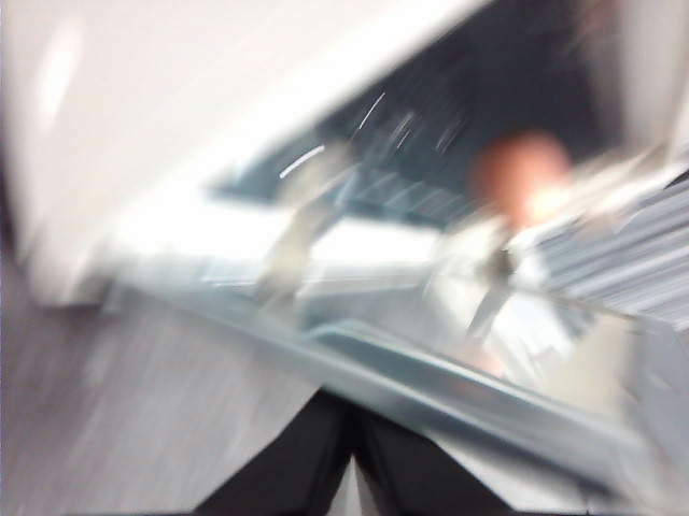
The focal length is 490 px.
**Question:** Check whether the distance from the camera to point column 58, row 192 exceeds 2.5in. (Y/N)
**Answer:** Y.

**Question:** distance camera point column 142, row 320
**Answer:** Roughly 8.0in.

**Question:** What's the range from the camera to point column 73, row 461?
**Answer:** It's 6.4in away.

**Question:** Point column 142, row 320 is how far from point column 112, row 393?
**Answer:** Estimated: 1.3in.

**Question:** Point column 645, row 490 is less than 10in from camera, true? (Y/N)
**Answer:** Y.

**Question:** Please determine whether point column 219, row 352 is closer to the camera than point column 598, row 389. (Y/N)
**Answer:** N.

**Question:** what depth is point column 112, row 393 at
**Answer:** The depth is 7.2in.

